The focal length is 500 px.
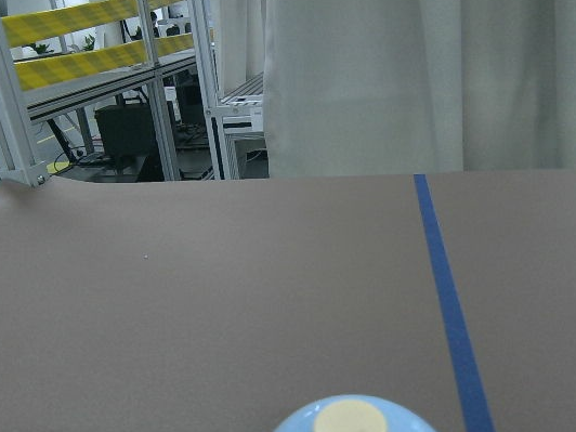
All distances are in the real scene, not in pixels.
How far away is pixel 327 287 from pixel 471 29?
2.592 ft

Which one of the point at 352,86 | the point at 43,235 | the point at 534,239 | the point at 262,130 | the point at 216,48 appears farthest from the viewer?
the point at 216,48

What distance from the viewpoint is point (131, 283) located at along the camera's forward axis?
331 millimetres

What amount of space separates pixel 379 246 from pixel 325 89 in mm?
727

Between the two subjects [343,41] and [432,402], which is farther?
[343,41]

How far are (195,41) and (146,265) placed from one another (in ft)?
2.587

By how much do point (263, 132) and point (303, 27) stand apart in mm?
229

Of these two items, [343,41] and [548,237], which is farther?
[343,41]

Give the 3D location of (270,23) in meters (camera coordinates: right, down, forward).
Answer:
(-0.035, -0.379, 0.997)

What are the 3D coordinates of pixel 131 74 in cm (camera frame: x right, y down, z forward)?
(-63.6, -57.6, 204.6)

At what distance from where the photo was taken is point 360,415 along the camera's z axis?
6.51 inches

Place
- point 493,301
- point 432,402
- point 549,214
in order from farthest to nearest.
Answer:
point 549,214
point 493,301
point 432,402

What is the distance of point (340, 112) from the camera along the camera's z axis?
102.9cm

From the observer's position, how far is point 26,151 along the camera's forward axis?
509 mm

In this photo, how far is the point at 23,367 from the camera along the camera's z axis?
0.257 metres

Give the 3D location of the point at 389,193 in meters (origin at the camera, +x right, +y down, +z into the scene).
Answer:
(0.087, -0.020, 0.435)

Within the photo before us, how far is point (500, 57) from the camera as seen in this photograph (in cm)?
94.1

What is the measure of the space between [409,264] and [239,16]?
1.157m

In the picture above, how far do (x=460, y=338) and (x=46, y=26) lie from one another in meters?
1.750

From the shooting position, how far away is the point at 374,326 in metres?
0.262

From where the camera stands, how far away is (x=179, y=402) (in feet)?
0.728

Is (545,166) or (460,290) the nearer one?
(460,290)

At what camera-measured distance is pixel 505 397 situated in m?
0.207
